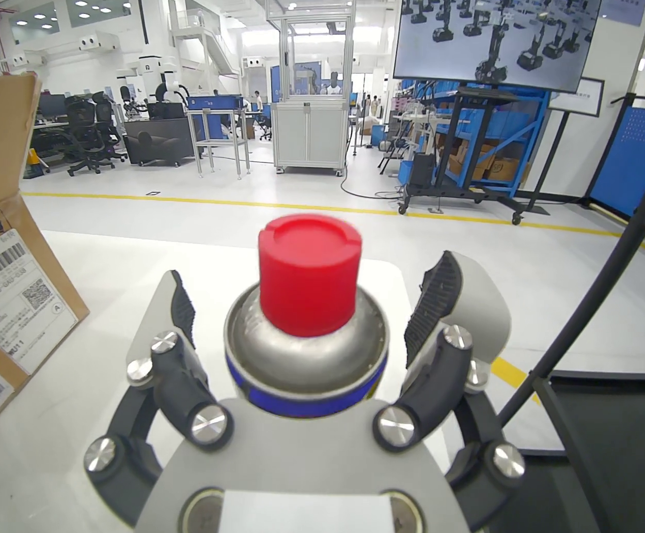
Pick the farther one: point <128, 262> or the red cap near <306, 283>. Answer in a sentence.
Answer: For point <128, 262> versus the red cap near <306, 283>, the deeper object is point <128, 262>.
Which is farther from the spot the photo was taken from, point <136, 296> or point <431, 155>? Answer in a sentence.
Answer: In terms of distance to the camera, between point <136, 296> and point <431, 155> the larger belongs to point <431, 155>.
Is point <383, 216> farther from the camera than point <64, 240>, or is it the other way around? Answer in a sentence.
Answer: Out of point <383, 216> and point <64, 240>, the one further from the camera is point <383, 216>.
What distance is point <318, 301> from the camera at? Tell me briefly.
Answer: Along the camera's viewing axis, point <318, 301> is 7.0 cm out.
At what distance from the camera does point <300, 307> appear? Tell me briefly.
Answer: Measured from the camera, point <300, 307> is 7.2 cm away.
